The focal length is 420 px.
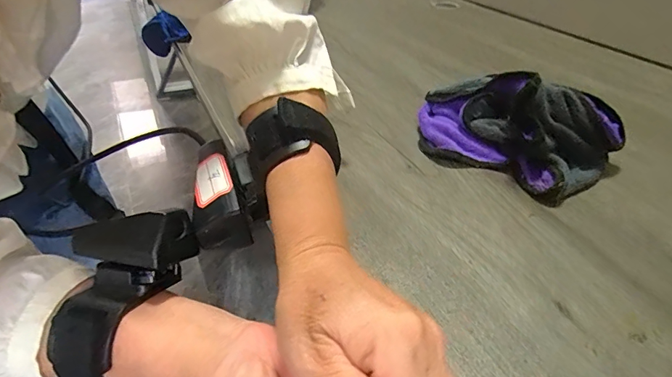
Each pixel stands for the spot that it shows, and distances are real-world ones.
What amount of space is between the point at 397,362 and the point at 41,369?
7.35 inches

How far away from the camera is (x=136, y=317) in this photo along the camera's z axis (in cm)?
21.5

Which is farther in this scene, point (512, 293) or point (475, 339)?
point (512, 293)

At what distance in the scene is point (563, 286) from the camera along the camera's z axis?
9.72 inches

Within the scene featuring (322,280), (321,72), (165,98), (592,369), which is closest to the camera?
(322,280)

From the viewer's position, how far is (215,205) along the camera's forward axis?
0.781ft

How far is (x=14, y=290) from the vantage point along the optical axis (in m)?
0.223

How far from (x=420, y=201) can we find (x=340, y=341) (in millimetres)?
176

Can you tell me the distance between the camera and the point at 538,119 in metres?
0.332

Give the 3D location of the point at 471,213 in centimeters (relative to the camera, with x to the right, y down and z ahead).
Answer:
(9.6, 1.8, 30.1)

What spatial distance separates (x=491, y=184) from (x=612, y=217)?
85 millimetres

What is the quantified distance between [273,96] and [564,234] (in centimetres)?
21.2

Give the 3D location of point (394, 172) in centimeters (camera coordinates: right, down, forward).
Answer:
(4.7, -1.3, 34.2)

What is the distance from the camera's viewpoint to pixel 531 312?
232mm

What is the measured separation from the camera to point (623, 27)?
61.1 cm

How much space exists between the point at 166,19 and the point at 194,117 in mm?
1760

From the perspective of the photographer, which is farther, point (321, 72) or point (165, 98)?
point (165, 98)

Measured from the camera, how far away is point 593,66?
2.083 ft

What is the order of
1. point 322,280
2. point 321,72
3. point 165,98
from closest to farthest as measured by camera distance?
point 322,280, point 321,72, point 165,98

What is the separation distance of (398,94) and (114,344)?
14.64 inches

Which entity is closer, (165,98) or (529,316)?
(529,316)

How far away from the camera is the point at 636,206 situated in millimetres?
314

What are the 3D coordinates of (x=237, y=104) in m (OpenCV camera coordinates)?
(-0.059, -0.051, 0.255)
